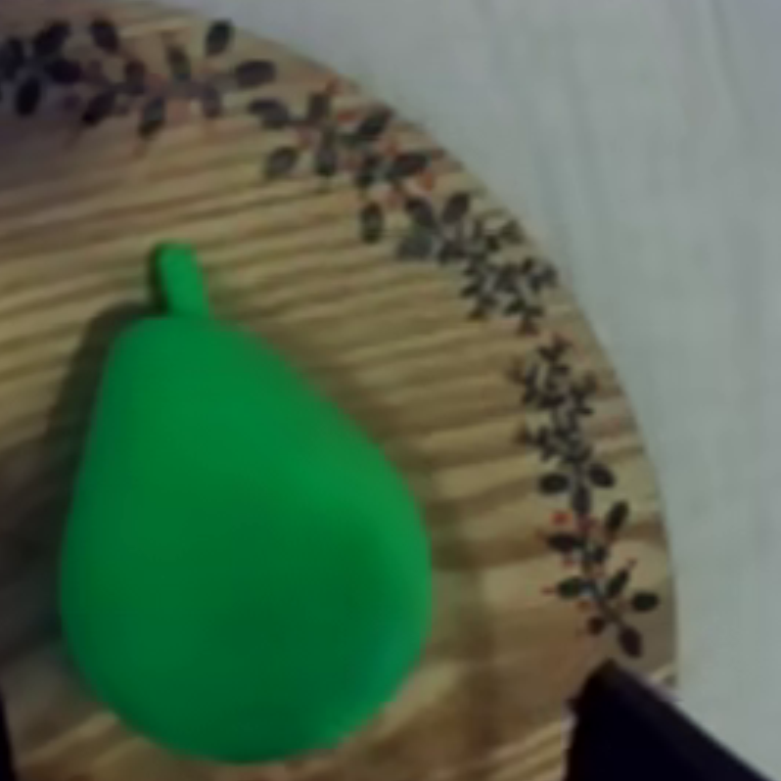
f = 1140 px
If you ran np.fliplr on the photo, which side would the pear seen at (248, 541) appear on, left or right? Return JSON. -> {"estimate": "right"}
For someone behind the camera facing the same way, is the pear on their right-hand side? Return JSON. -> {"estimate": "no"}
